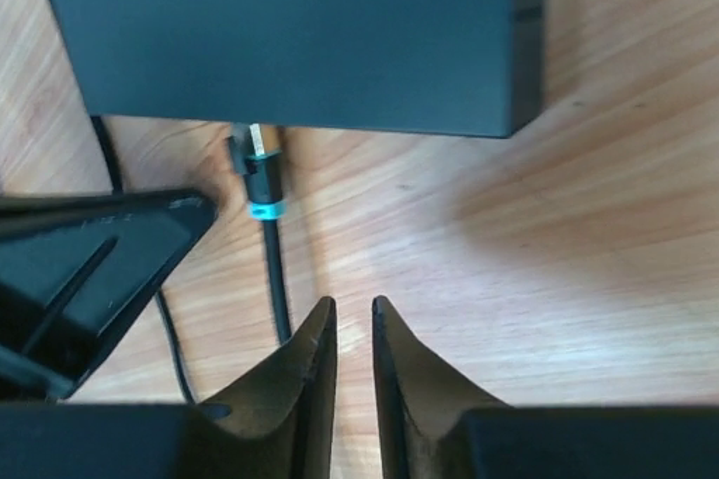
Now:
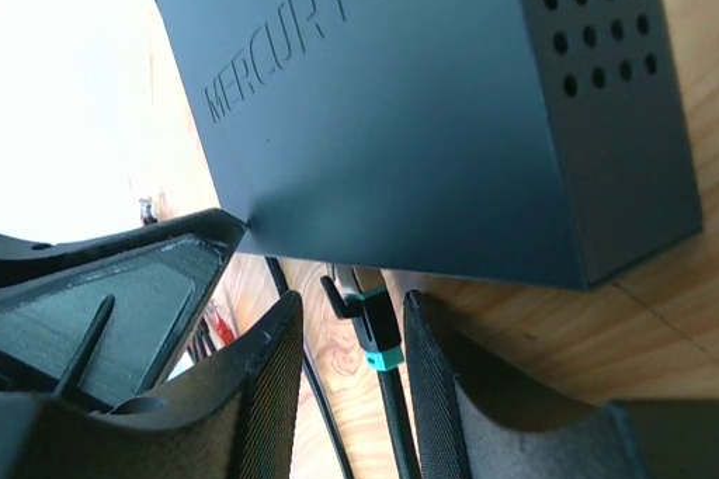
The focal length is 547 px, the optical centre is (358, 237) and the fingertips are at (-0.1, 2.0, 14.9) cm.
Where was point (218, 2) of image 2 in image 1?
out of view
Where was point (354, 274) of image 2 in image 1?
[258, 135]
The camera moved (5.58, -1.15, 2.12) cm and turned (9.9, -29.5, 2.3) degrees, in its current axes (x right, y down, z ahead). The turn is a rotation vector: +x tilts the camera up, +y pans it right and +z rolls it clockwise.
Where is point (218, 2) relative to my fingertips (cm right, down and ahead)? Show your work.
Match in image 1: out of view, so can't triangulate
Depth by eye ≈ 13.8 cm
Right of the camera = (x - centre x) · depth / focal length = (218 - 358) · 13.8 / 547 = -3.5 cm
Down from the camera = (y - centre y) · depth / focal length = (2 - 237) · 13.8 / 547 = -5.9 cm
From the fingertips = (right, down, depth) - fingertips = (-3.5, -5.9, 13.8) - (-0.1, 2.0, 14.9) = (-3.4, -7.9, -1.1) cm
If I closed now, would that point be between the fingertips? no
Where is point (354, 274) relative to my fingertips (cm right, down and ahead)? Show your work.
Match in image 1: (258, 135)
Lens distortion: small
Without the rotation = (258, 135) rotated by (-9.9, 29.5, -2.3) degrees = (546, 229)
Shift in x = 546 - 354 = 192 px
Pixels from centre = 546 - 358 = 188 px
Depth = (focal length · move right - pixels from centre · move ahead) / shift = (547 · 5.58 - 188 · 2.12) / 192 = (3052.26 - 398.56) / 192 = 2653.7 / 192 = 13.8 cm
Right of the camera = (x - centre x) · depth / focal length = (354 - 358) · 13.8 / 547 = -0.1 cm
Down from the camera = (y - centre y) · depth / focal length = (274 - 237) · 13.8 / 547 = 0.9 cm
From the fingertips = (right, down, depth) - fingertips = (-0.1, 0.9, 13.8) - (-0.1, 2.0, 14.9) = (0.0, -1.1, -1.1) cm
If I closed now, would that point be between the fingertips? maybe
